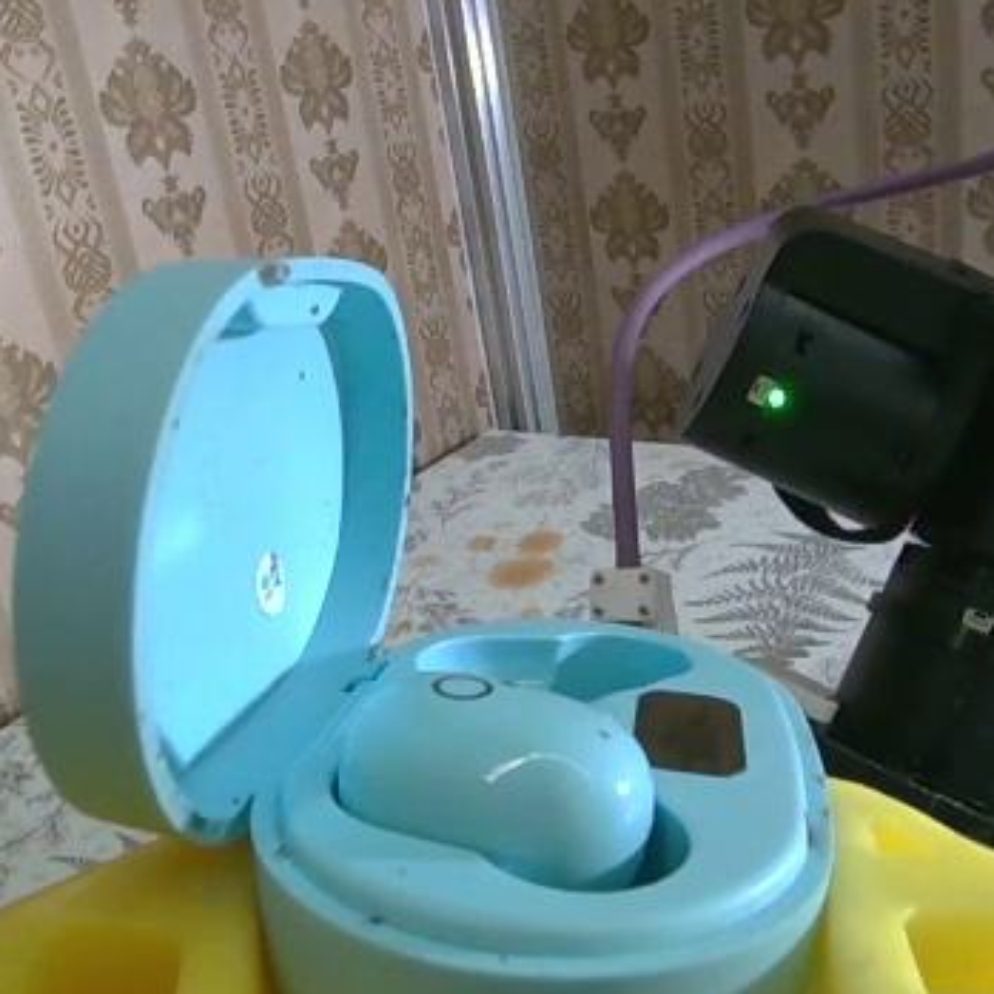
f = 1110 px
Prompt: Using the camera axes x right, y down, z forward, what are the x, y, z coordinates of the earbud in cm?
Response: (0.0, 2.0, 6.8)

